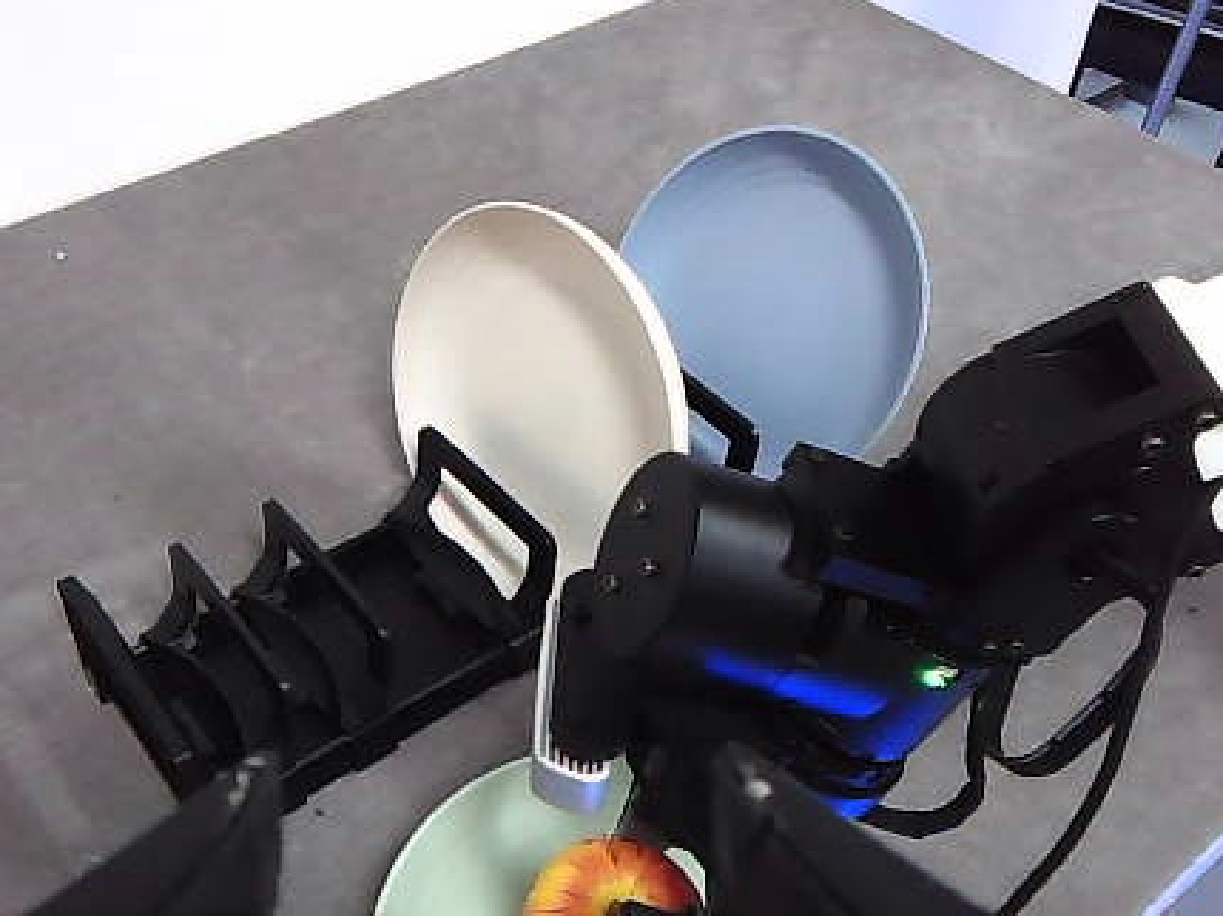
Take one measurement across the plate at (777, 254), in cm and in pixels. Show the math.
Physical span ≈ 18.1 cm
Edges: (718, 143), (877, 435)
Span in pixels = √((877 − 718)² + (435 − 143)²) = 332 px
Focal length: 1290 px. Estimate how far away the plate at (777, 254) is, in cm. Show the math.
Depth = focal length × physical span / span in pixels = 1290 × 18.1 / 332 = 70.3 cm
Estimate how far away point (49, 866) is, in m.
0.567
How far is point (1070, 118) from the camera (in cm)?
100.9
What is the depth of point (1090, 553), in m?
0.334
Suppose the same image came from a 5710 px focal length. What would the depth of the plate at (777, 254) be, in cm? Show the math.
Depth = focal length × physical span / span in pixels = 5710 × 18.1 / 332 = 311.3 cm
